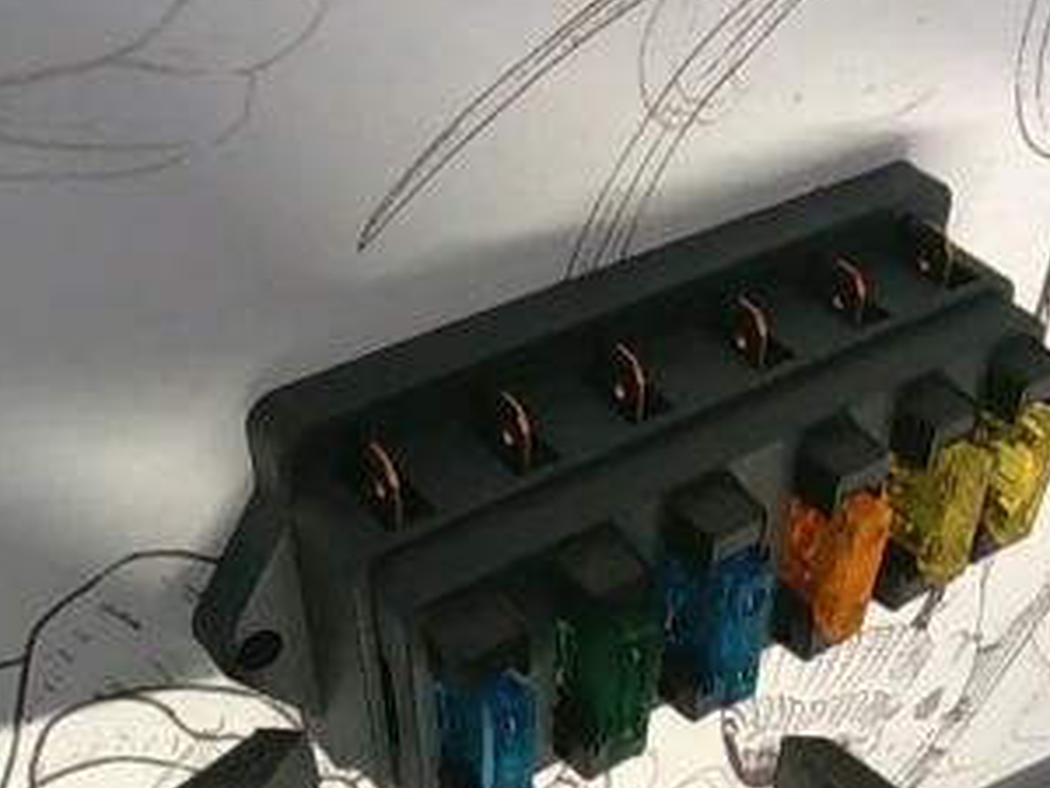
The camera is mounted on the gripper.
[request] From the image, estimate how long the fuse box really is. Measure in mm. Format: JSON
[reply] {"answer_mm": 101}
[request] Along the viewing direction, how far away is the small yellow fuse at 939,499? Measure in mm. Format: JSON
[reply] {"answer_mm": 160}
[request] The fuse box — how wide is it in reality? Measure in mm. Format: JSON
[reply] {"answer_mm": 50}
[request] From where this photo was taken, how far away is the fuse box? Measure in mm. Format: JSON
[reply] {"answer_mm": 136}
